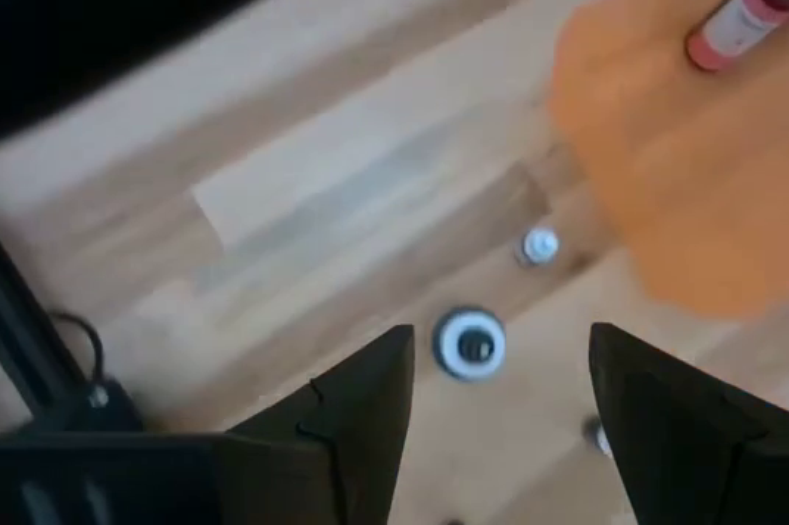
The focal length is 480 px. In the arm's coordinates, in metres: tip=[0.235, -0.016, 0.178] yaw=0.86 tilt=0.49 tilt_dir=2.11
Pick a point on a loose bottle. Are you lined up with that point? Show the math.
Loose bottle: at (470, 344)
Spot straight below the gripper: (449, 334)
Error right in the image ≈ 0.007 m
Error up in the image ≈ -0.004 m
Image right, in the arm's axes = (cos(yaw), sin(yaw)) = (cos(0.86), sin(0.86)) = (0.652, 0.758)
Image up, in the arm's axes = (-sin(yaw), cos(yaw)) = (-0.758, 0.652)
Move = error right * image right + error up * image up = 0.007 * (0.652, 0.758) + (-0.004) * (-0.758, 0.652) = (0.008, 0.003) m
Goal = tip + move = (0.235, -0.016) + (0.008, 0.003) = (0.243, -0.013) m
Distance to move = sqrt(0.008^2 + 0.003^2) = 0.009 m
Lined up (within 0.02 m)? 0.009 < 0.02, so yes
